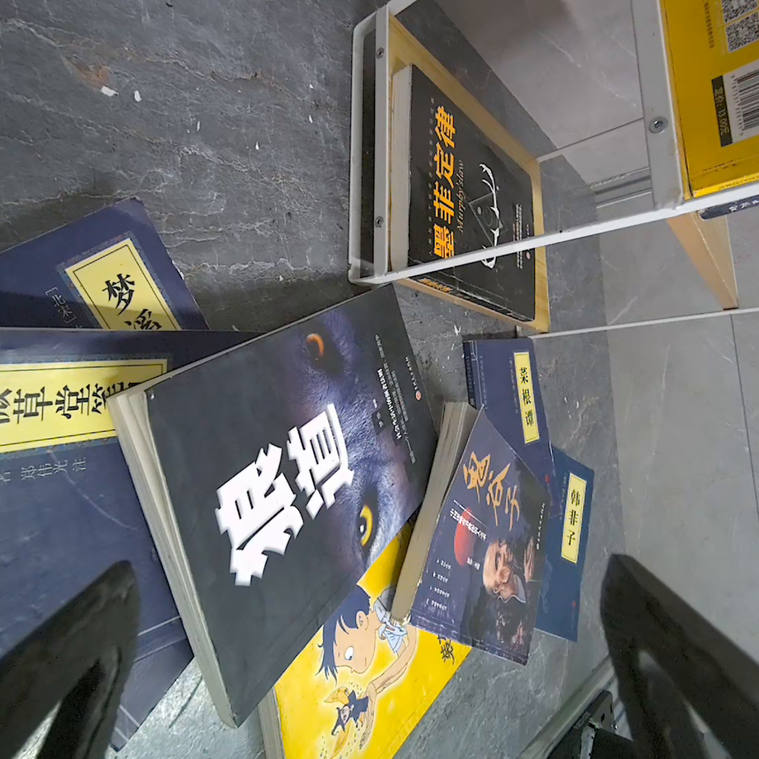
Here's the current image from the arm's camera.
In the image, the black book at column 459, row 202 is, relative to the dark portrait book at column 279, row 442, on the right.
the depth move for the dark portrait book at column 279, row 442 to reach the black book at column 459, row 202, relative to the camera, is farther
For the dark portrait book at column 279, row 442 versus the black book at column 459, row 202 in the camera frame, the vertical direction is down.
